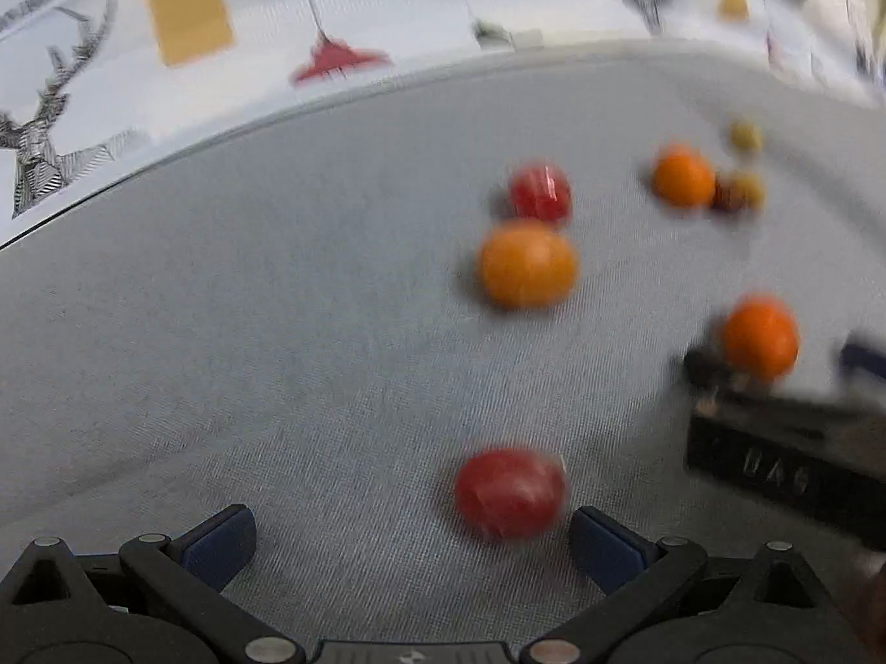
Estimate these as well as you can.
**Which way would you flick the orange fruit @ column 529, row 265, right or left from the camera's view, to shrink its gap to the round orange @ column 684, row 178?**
right

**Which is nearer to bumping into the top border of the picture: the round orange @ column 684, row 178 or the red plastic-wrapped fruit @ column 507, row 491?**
the round orange

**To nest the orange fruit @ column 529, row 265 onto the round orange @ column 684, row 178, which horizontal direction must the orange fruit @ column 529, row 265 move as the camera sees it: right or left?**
right

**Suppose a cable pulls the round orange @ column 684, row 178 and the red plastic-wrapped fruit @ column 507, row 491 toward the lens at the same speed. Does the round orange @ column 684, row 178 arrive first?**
no

